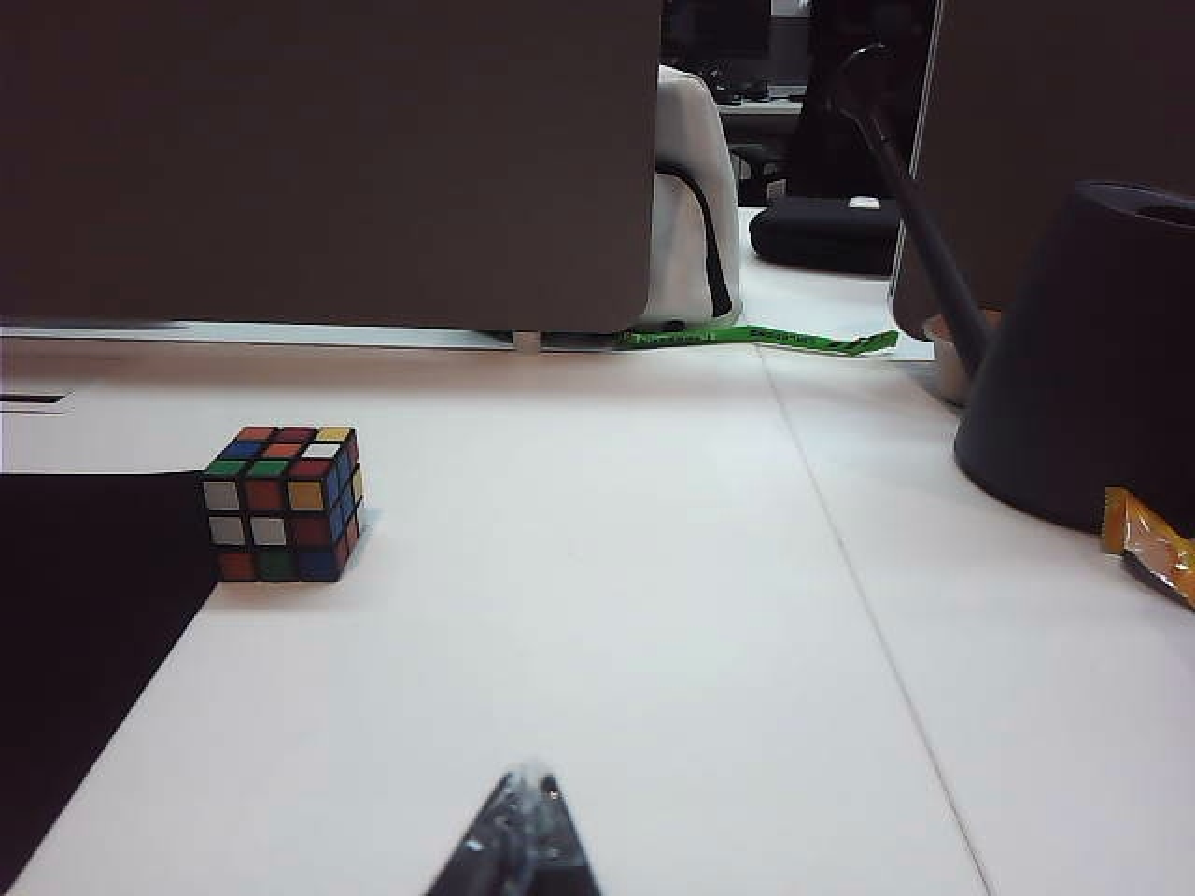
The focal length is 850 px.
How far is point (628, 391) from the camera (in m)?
0.648
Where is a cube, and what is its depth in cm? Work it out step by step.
Pixel: (284, 495)
Edge pixels: (206, 504), (361, 504)
Size in the image = 361 - 206 = 155 px
Physical size ~ 7.3 cm
Depth = focal length * physical size / size in the image = 850 * 7.3 / 155 = 40.0 cm
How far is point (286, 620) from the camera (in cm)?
38.7
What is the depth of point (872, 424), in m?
0.602
